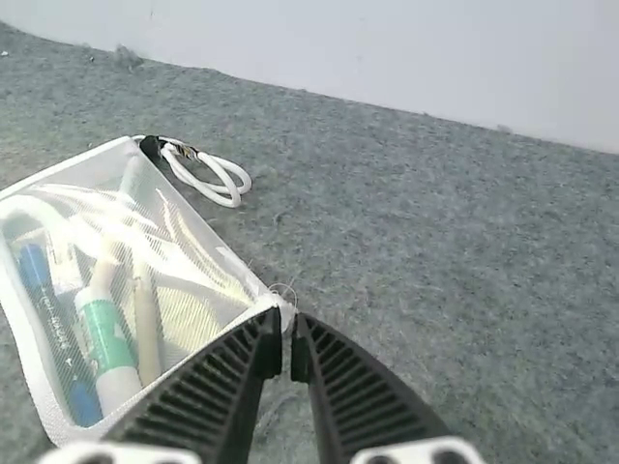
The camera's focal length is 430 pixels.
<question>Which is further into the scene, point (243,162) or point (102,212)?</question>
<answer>I'd go with point (243,162).</answer>
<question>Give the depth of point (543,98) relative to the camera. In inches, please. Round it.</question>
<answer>It's roughly 13 inches from the lens.</answer>
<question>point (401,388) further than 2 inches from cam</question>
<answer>Yes.</answer>
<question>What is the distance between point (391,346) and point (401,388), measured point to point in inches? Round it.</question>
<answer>I'd say 6 inches.</answer>
